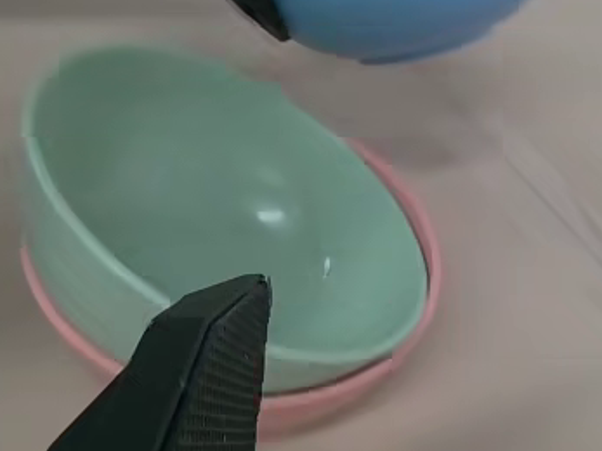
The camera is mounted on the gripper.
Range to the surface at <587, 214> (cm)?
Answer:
38.2 cm from the camera.
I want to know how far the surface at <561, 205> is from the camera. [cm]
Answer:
Looks like 38.3 cm.
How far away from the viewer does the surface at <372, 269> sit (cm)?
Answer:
Its depth is about 27.1 cm.
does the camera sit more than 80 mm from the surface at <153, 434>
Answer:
no
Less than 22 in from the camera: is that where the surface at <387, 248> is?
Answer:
yes
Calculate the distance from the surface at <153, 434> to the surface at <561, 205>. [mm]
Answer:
They're about 360 mm apart.
